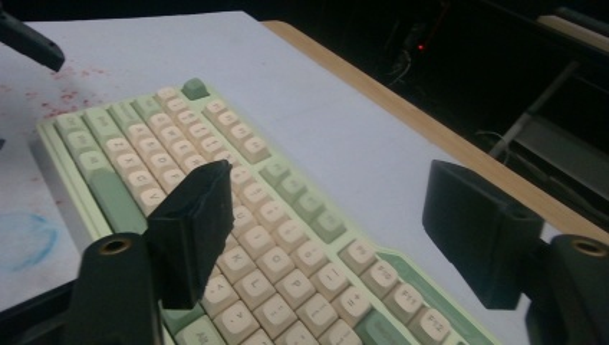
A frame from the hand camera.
distance from the surface at (196, 288) to the surface at (411, 108), in mm? Just the number.
=> 460
Camera-to-surface at (474, 109) range, in mm? Just the number.
=> 1536
In three-dimensional space, how far apart are the surface at (50, 275) and the surface at (49, 46), in mm? Just the number.
=> 149
Is the surface at (50, 275) at less than 120 millimeters from the camera?
=> No.
I'm checking: the surface at (119, 28) further than 230 millimeters from the camera?
=> Yes.
what's the real distance the surface at (550, 101) to the surface at (474, 109)
Report lengths in mm. Just the number.
=> 311
